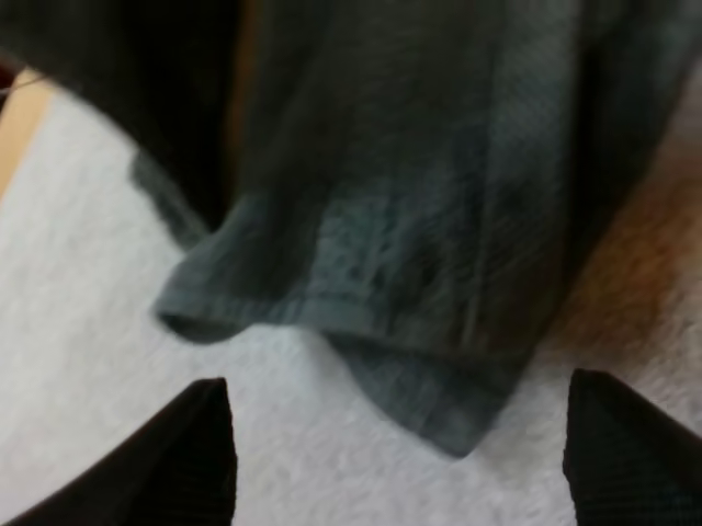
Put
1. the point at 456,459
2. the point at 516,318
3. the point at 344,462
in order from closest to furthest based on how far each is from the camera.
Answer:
the point at 516,318 → the point at 456,459 → the point at 344,462

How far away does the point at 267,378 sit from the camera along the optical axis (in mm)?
241

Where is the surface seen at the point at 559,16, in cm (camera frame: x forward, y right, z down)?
(15.0, 4.5, -5.7)

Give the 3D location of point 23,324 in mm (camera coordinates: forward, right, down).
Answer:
(424, -211, 33)

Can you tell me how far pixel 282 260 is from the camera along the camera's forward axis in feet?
0.609

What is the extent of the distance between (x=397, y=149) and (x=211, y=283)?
64 mm

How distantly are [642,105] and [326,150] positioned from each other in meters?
0.080

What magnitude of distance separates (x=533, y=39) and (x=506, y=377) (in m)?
0.080

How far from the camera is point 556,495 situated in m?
0.159

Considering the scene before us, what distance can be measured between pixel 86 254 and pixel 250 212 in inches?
7.79

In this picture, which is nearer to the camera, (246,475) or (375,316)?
(375,316)

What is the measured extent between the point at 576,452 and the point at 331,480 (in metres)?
0.119

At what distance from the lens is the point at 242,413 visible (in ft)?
0.828

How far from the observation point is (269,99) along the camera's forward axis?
196 millimetres

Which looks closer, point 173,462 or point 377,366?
point 173,462

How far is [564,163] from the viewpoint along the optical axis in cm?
15.0

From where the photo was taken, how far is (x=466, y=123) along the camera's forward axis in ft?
0.530

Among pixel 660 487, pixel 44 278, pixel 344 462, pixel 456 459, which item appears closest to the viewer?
pixel 660 487

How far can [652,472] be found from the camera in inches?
3.33

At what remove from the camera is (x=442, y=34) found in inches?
6.54

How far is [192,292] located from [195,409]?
92mm

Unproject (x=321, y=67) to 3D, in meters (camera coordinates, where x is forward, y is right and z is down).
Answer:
(0.185, -0.010, -0.057)

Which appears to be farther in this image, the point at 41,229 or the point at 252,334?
the point at 41,229
